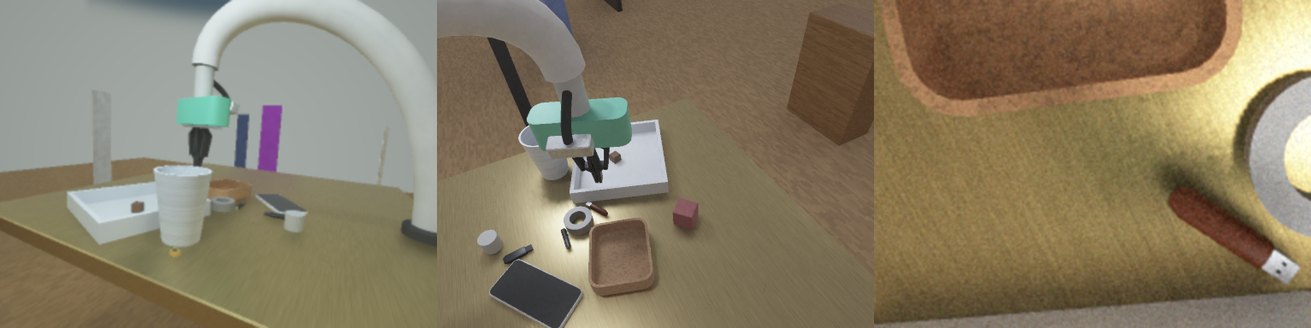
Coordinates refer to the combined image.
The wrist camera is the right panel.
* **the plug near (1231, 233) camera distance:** 20 cm
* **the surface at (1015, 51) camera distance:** 22 cm
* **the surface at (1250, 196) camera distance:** 21 cm
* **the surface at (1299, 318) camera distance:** 20 cm
